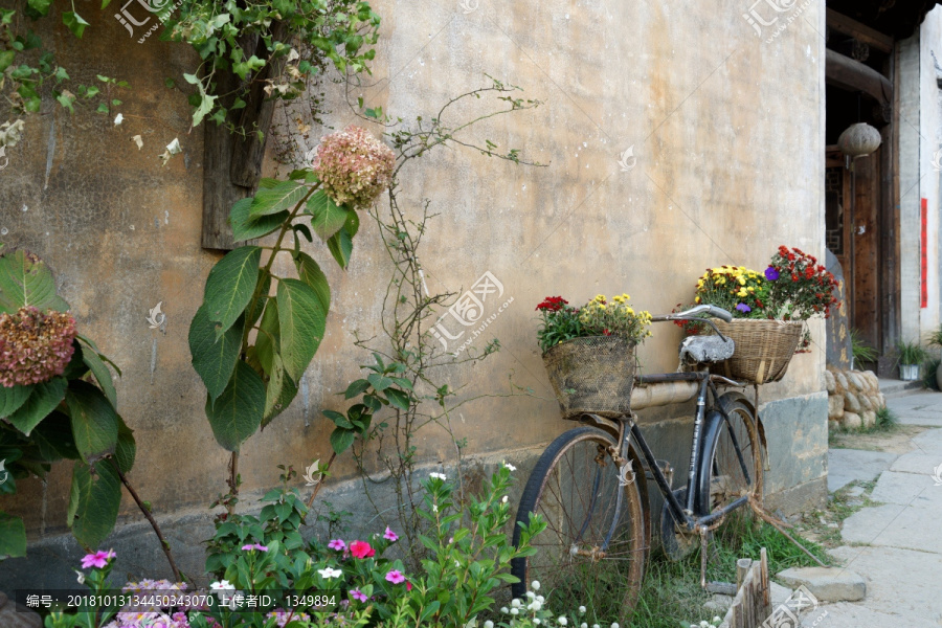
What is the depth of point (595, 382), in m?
2.715
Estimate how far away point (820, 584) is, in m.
3.377
